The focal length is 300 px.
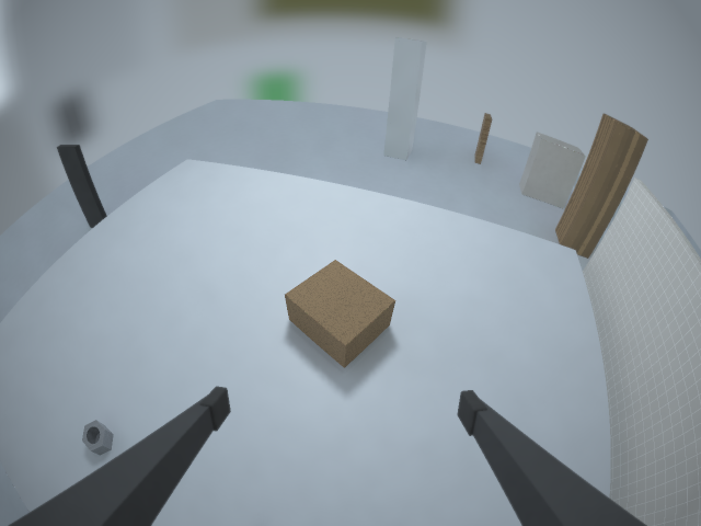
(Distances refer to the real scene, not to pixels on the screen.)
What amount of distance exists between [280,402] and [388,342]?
16.5cm

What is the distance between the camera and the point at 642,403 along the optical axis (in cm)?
27.8

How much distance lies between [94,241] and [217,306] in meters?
0.422

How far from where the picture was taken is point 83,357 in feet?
1.091

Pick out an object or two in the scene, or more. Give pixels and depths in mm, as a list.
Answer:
- box [340, 311]: 369 mm
- nut [93, 434]: 249 mm

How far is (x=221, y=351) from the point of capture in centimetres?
37.8

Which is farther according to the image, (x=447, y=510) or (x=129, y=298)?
(x=129, y=298)

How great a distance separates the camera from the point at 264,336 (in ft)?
1.316

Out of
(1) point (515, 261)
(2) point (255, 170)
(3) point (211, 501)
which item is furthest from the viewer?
(2) point (255, 170)

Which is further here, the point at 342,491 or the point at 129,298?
the point at 129,298

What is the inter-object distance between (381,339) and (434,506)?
232 millimetres

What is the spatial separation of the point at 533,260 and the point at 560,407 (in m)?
0.317

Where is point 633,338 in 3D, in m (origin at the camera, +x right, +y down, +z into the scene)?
(0.498, 0.132, 0.357)

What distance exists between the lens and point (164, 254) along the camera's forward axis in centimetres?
51.1

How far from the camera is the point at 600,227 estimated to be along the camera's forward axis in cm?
177.2

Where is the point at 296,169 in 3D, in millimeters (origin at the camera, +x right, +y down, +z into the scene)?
(-505, -872, 2705)

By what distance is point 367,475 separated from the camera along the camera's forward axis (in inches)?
10.81

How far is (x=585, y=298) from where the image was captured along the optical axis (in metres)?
0.471
